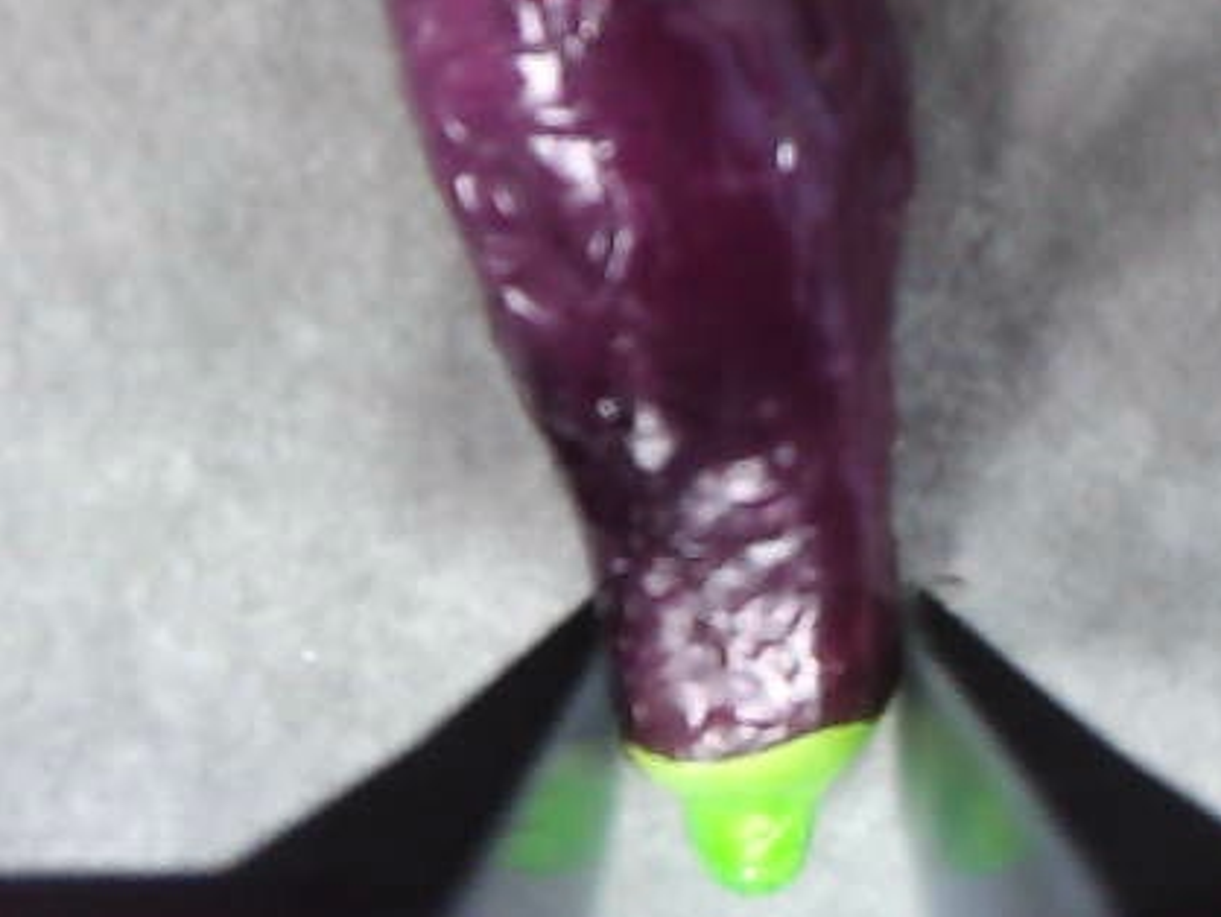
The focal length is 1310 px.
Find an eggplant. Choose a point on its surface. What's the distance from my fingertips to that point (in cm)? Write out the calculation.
Where the fingertips would meet: pixel (766, 620), depth: about 13.4 cm
Eggplant: pixel (658, 109), depth: about 8.3 cm
Forward = object depth - fingertip depth = 8.3 - 13.4 = -5.1 cm
Right of the fingertips: about -0.7 cm
Down from the fingertips: about -4.2 cm
Total distance = sqrt(forward^2 + right^2 + down^2) = sqrt((-5.1)^2 + (-0.7)^2 + (-4.2)^2) = 6.6 cm
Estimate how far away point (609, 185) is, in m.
0.085
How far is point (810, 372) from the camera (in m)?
0.095
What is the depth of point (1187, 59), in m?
0.115
